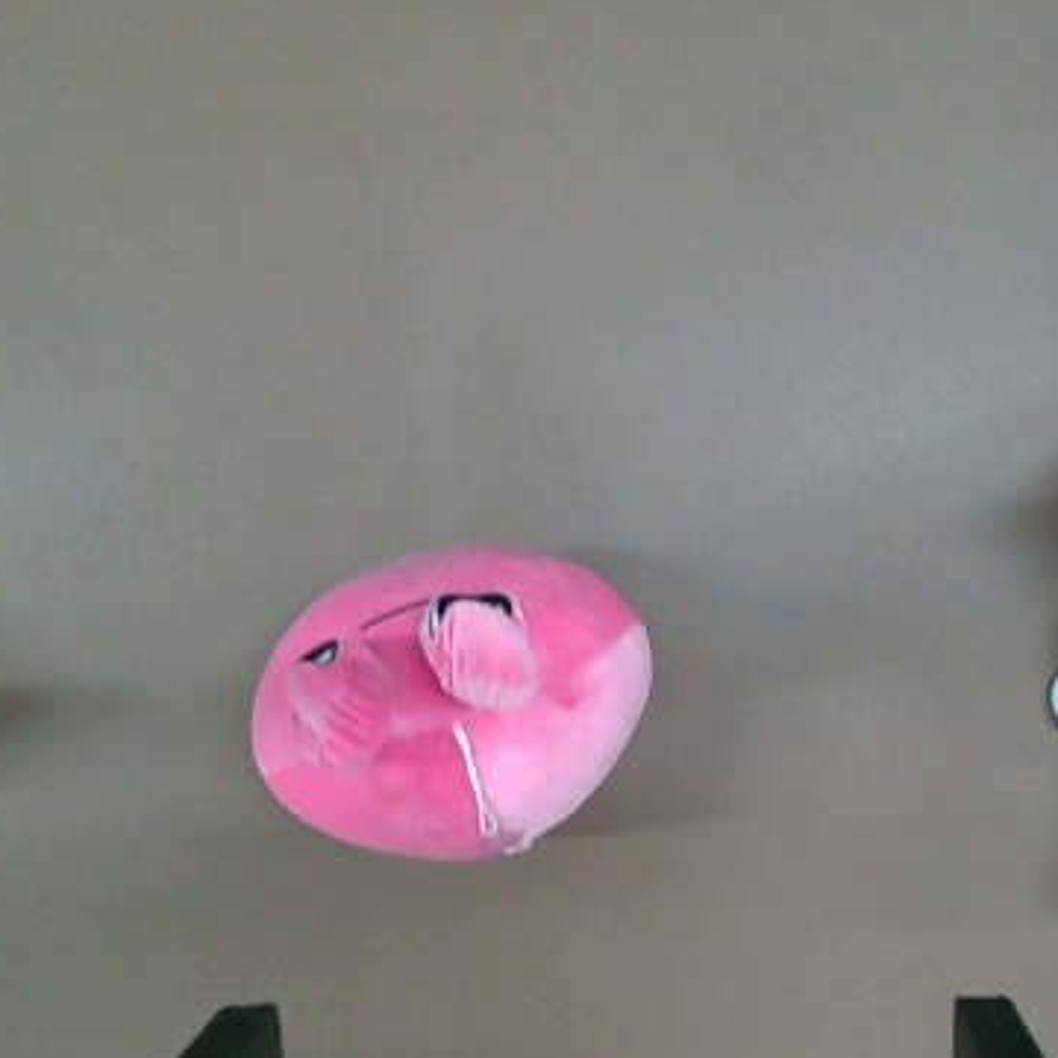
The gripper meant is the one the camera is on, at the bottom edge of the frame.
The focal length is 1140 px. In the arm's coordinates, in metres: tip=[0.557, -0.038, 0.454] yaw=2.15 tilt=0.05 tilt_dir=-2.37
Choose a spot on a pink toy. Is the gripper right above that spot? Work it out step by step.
Pink toy: pixel (448, 697)
Where the gripper would land: (675, 661)
Offset right in the image ≈ -0.090 m
Offset up in the image ≈ 0.005 m, after correcting for the viewing angle (in raw pixels, the point is below the landing spot)
Image right, in the arm's axes = (cos(yaw), sin(yaw)) = (cos(2.15), sin(2.15)) = (-0.547, 0.837)
Image up, in the arm's axes = (-sin(yaw), cos(yaw)) = (-0.837, -0.547)
Move = offset right · image right + offset up · image up = -0.090 · (-0.547, 0.837) + 0.005 · (-0.837, -0.547) = (0.045, -0.078) m
New position = tip + move = (0.557, -0.038) + (0.045, -0.078) = (0.602, -0.116) m
Distance to move = √(0.045² + (-0.078)²) = 0.090 m
Lined up (within 0.02 m)? 0.090 ≥ 0.02, so no
